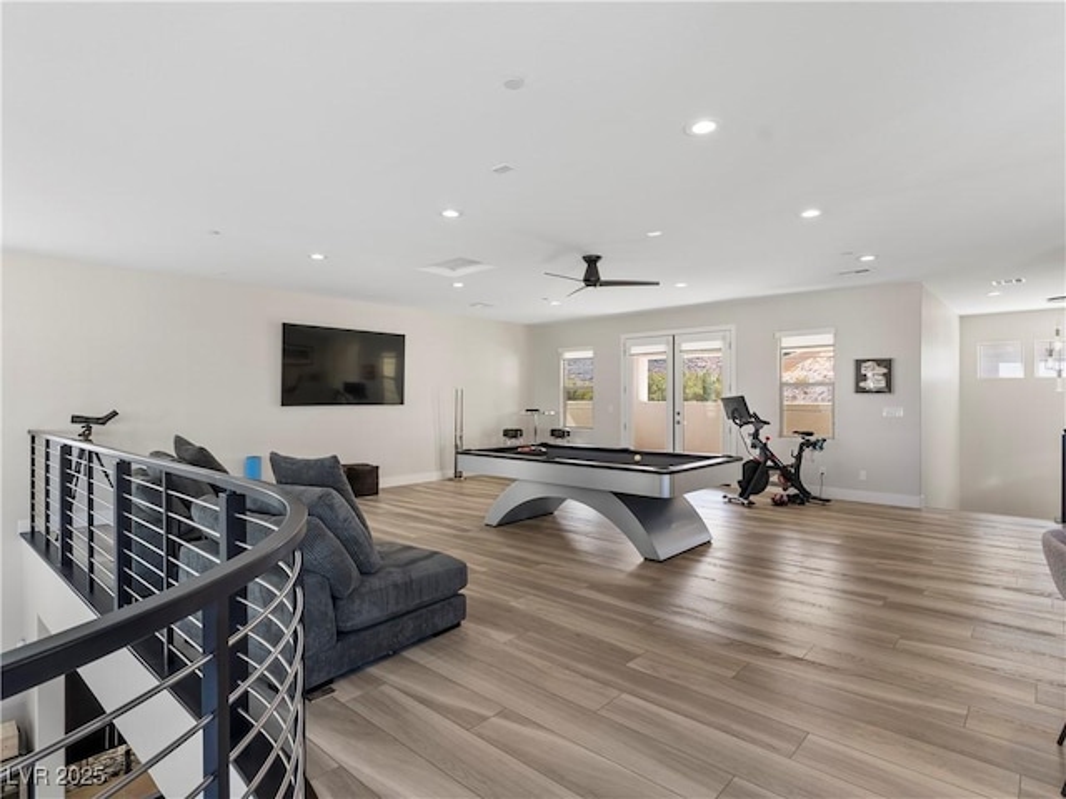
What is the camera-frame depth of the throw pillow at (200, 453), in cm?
412.1
